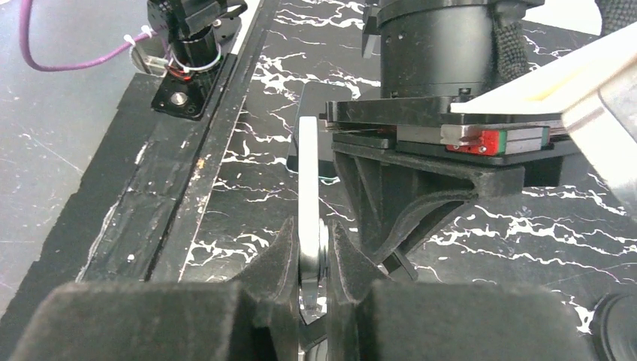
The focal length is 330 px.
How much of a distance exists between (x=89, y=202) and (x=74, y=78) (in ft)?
0.644

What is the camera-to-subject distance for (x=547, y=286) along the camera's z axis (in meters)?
0.383

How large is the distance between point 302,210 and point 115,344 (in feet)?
0.285

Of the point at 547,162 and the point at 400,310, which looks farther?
the point at 547,162

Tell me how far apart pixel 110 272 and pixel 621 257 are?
0.613 metres

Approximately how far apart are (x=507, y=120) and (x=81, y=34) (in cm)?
59.6

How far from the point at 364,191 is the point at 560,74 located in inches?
4.49

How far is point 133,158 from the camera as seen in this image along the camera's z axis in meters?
0.405

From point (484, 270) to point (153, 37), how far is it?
563 millimetres

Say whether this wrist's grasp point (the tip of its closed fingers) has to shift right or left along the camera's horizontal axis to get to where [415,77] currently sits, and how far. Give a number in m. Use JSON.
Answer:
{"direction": "right", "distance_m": 0.040}

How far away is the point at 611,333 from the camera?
35.3cm

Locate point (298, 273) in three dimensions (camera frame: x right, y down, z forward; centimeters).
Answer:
(-0.7, 2.9, 10.6)

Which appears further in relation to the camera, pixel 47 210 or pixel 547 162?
pixel 47 210

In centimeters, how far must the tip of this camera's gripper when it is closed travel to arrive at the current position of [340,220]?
24.8

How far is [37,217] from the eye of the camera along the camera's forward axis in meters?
0.366

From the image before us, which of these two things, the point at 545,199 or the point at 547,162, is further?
the point at 545,199

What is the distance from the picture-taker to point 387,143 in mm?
142

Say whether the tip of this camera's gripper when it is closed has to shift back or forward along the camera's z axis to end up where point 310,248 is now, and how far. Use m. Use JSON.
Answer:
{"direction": "back", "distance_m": 0.039}

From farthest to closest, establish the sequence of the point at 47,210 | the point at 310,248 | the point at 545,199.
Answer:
the point at 545,199, the point at 47,210, the point at 310,248

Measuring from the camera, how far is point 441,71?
4.85 inches

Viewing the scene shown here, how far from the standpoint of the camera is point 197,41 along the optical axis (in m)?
0.415

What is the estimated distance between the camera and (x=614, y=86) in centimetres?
6.9

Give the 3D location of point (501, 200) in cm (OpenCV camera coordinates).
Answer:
(24.0, 2.2, 42.4)

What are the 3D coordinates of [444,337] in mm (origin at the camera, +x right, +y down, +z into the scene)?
(12, 14, 30)

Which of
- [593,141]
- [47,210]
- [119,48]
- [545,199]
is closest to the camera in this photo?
[593,141]

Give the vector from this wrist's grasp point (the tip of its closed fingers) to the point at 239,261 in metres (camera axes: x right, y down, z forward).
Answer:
(-0.088, 0.067, 0.217)

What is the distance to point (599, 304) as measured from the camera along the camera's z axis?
0.378 m
